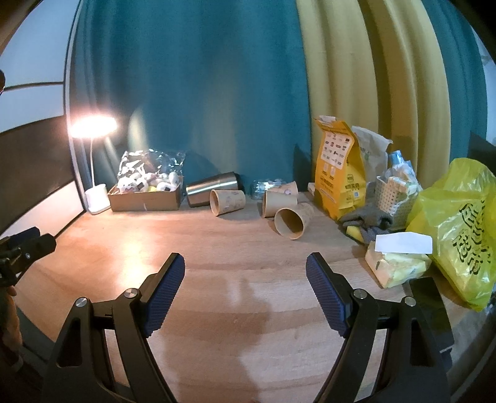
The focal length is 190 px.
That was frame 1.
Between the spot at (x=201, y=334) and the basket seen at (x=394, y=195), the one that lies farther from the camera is the basket seen at (x=394, y=195).
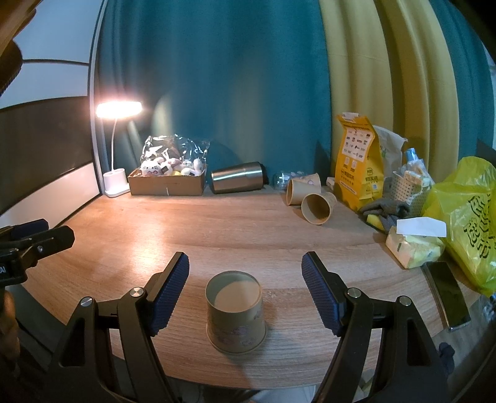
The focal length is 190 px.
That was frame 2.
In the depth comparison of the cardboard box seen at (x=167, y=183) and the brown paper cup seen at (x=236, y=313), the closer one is the brown paper cup.
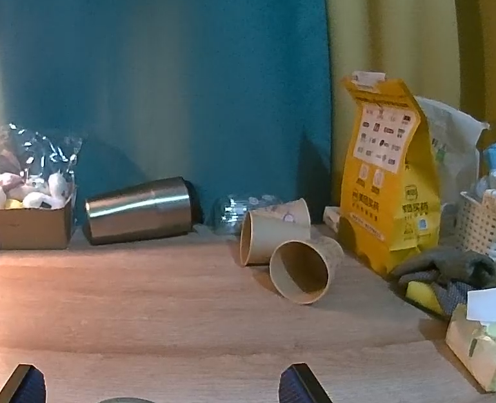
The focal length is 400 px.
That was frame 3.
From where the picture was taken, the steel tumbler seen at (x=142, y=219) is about 0.557 m away.
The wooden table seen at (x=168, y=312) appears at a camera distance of 0.399 m.
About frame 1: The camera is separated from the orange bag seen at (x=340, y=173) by 0.412 m.
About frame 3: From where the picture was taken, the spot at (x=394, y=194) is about 0.484 m away.
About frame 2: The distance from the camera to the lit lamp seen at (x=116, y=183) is 0.563 m.
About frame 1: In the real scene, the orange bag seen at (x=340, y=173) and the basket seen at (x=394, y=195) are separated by 0.147 m, point to point.
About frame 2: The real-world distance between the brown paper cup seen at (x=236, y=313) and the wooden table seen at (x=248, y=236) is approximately 0.245 m.
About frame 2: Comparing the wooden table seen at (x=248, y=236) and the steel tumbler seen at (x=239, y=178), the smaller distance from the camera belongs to the wooden table.
